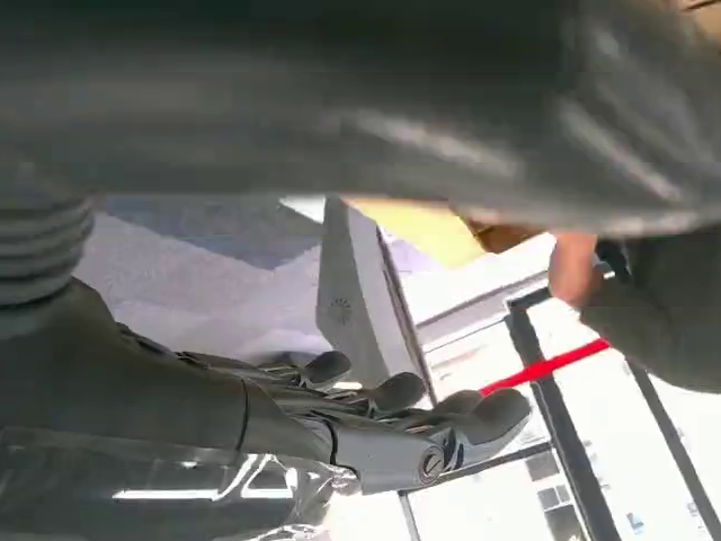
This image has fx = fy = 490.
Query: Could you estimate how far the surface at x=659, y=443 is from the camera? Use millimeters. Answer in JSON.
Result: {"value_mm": 3073}
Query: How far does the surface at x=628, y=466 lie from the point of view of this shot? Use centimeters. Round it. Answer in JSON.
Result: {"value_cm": 314}
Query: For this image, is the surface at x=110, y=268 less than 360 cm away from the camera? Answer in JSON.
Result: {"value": true}
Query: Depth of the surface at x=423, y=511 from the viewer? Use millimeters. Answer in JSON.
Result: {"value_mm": 3810}
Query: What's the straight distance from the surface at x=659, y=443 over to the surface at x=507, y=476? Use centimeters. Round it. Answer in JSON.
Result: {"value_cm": 109}
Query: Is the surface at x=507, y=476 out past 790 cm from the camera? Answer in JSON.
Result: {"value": false}
